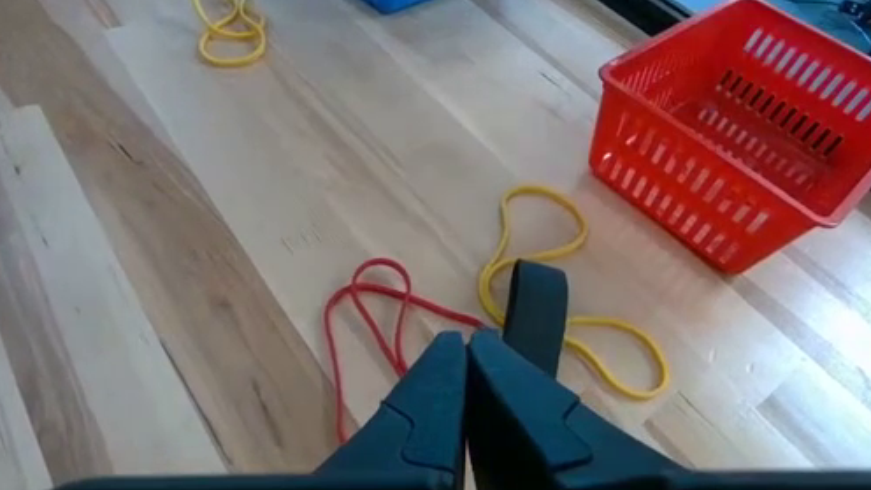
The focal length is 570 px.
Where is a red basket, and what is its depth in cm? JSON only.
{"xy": [759, 122], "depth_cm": 33.9}
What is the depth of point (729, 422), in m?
0.22
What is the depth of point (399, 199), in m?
0.26
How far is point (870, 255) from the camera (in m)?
0.29
